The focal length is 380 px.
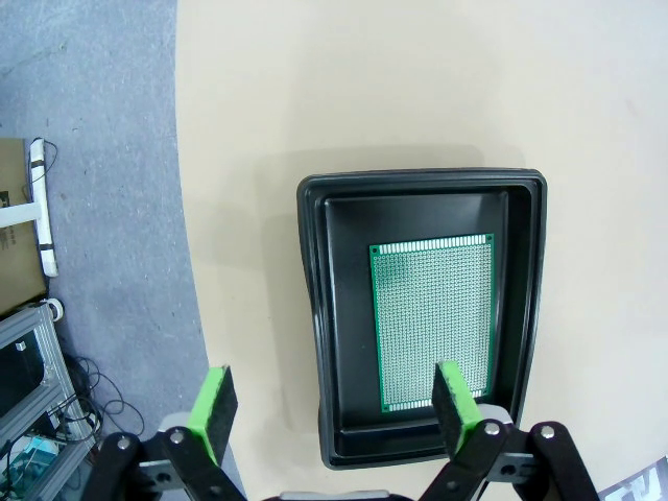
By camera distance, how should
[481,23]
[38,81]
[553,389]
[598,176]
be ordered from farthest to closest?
1. [38,81]
2. [553,389]
3. [598,176]
4. [481,23]

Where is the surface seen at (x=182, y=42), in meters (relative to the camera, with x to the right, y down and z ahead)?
(-0.091, -0.129, 0.189)

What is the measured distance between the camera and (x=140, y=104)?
95.2 centimetres

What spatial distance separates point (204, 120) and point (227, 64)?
0.118 ft

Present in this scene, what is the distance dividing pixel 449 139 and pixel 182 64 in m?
0.166

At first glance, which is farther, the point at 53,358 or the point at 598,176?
the point at 53,358

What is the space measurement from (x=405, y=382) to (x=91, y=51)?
128.2 centimetres

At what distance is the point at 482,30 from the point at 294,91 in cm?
12.4

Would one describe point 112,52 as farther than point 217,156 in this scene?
Yes

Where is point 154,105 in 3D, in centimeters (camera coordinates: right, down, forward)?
(-52.0, -43.6, 95.4)

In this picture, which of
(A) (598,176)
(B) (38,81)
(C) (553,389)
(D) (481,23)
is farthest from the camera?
(B) (38,81)

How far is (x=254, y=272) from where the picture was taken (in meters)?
0.223

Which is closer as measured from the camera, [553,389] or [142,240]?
[553,389]

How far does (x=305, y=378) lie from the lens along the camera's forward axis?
0.790 feet

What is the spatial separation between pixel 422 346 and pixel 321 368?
7.1cm

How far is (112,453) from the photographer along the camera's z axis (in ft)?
0.259

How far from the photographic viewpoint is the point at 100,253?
1.059m

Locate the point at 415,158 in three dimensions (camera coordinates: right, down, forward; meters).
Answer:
(0.047, -0.057, 0.210)

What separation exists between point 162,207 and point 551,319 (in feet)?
3.432

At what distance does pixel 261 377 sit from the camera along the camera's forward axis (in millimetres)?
240

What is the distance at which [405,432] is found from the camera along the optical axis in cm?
24.3

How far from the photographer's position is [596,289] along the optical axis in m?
0.235

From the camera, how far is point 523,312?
0.210 m
